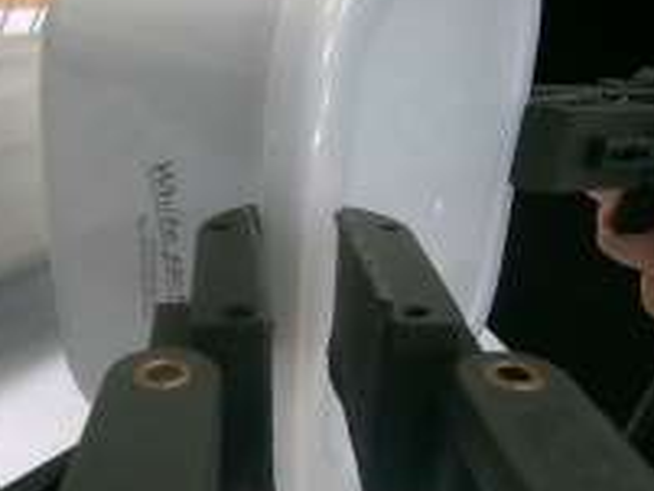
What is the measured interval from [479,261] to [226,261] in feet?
0.44

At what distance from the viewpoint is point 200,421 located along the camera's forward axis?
0.07 metres

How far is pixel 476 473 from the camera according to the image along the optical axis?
71 millimetres

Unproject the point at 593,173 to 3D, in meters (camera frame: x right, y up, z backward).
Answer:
(0.073, 0.019, -0.205)

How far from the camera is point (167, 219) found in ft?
0.51

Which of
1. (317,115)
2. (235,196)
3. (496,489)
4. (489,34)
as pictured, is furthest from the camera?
(489,34)

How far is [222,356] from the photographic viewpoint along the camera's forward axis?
83 mm

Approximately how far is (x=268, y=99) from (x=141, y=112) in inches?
1.76

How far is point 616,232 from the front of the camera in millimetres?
251

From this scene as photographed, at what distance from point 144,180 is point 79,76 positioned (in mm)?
30

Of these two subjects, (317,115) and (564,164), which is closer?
(317,115)

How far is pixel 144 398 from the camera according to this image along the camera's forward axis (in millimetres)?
70

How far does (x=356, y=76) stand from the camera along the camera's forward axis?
126 mm

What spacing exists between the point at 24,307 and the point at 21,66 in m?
0.17

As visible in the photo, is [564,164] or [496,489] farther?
[564,164]

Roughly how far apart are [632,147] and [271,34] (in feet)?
0.40

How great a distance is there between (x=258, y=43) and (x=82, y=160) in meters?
0.06

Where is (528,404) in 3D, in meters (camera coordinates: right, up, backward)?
(0.020, -0.016, -0.074)

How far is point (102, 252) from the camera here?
166 mm

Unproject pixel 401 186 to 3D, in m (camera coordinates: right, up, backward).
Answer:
(0.019, 0.015, -0.191)

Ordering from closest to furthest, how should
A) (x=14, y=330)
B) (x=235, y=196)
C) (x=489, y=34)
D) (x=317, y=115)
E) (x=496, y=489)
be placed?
(x=496, y=489), (x=317, y=115), (x=235, y=196), (x=489, y=34), (x=14, y=330)

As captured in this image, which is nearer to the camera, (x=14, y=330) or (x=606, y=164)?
(x=606, y=164)

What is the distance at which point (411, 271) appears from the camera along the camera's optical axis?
3.75 inches
